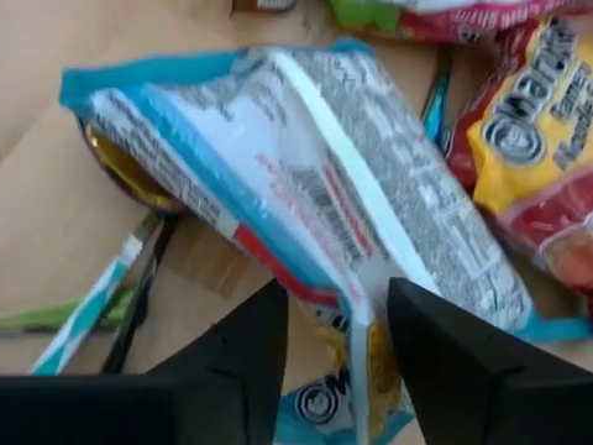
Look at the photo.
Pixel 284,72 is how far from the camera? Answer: Looks like 106 mm.
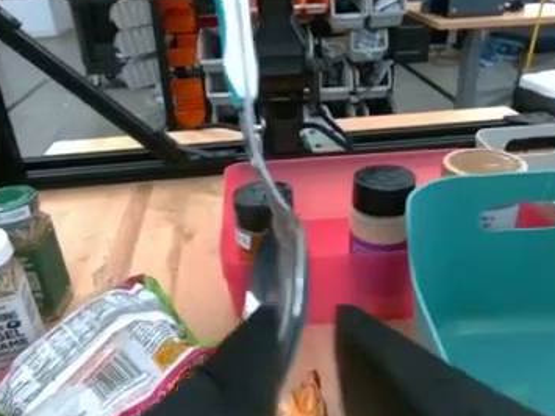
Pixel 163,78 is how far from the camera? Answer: Looks like 2579 mm.
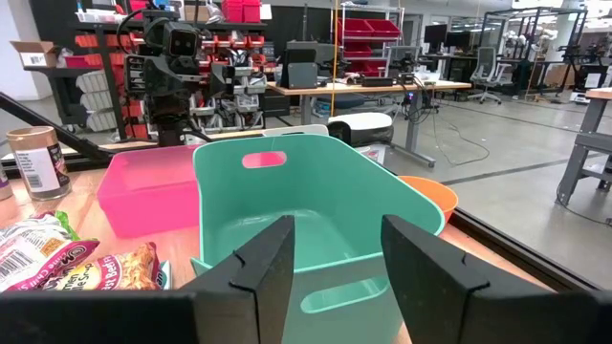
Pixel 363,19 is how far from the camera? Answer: Looks like 4606 mm.
